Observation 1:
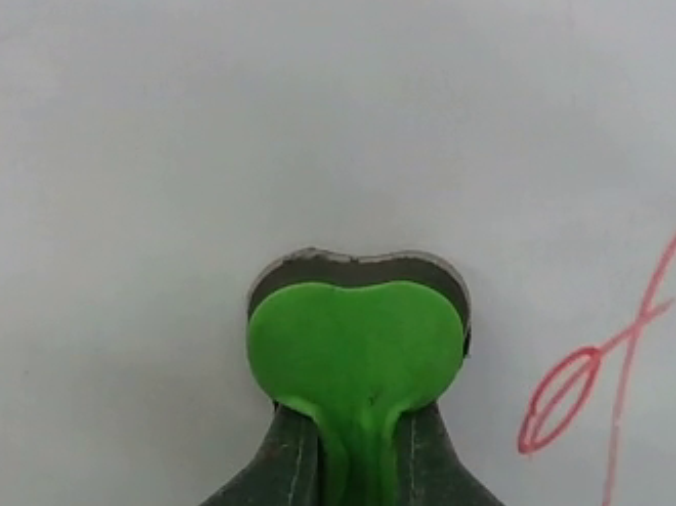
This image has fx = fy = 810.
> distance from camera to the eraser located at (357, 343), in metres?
~0.125 metres
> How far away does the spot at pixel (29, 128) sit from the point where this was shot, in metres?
~0.147 metres
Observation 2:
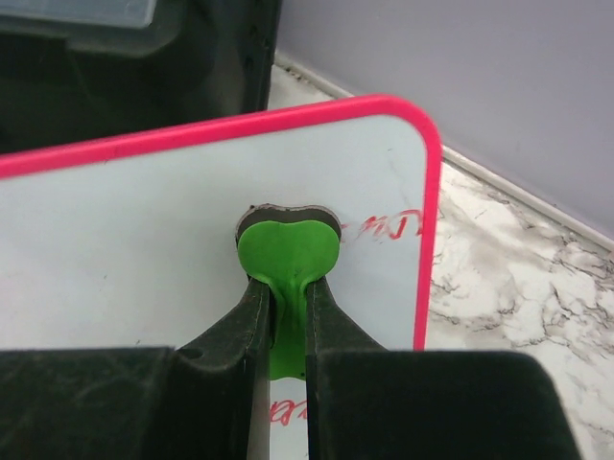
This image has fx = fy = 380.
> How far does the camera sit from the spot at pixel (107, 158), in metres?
~0.115 metres
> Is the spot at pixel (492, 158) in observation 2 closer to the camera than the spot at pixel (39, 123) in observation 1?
No
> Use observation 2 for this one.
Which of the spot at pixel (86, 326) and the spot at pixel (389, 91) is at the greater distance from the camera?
The spot at pixel (389, 91)
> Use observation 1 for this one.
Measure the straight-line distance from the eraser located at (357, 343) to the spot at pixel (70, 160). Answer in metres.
~0.063 metres
